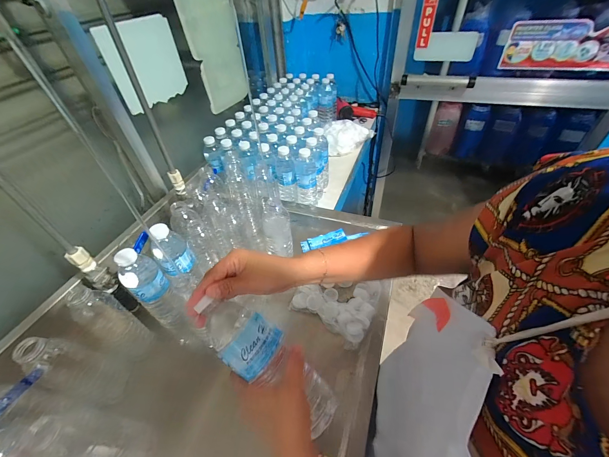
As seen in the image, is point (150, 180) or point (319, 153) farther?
point (319, 153)

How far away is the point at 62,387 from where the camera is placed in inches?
15.17

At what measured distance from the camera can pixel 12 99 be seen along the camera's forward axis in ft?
2.063

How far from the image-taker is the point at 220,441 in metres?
0.446

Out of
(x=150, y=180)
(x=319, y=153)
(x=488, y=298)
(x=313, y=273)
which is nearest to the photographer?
(x=488, y=298)

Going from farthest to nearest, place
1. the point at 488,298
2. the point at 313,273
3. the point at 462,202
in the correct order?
the point at 462,202, the point at 313,273, the point at 488,298

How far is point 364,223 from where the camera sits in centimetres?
73.6

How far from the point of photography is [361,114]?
126.8cm

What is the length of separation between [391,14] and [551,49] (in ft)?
2.012

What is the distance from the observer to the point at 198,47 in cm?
76.2

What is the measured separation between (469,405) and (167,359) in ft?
2.134

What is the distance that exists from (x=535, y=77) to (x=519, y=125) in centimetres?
105.7

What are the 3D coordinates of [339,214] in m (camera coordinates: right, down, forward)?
(0.100, -0.041, 0.757)

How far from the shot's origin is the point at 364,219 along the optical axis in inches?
29.26

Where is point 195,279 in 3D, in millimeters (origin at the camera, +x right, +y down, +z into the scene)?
(-227, 106, 546)

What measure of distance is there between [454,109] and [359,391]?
214.3cm

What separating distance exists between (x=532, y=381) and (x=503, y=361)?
0.089 feet

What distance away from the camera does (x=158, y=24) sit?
0.636 metres

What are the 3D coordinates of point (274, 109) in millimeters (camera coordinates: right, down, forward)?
(-111, -431, 955)

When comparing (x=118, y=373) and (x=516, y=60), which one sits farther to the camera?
(x=516, y=60)

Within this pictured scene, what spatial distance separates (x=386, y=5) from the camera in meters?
1.168

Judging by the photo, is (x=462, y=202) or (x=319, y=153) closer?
(x=319, y=153)

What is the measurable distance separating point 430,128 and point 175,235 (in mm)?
2218
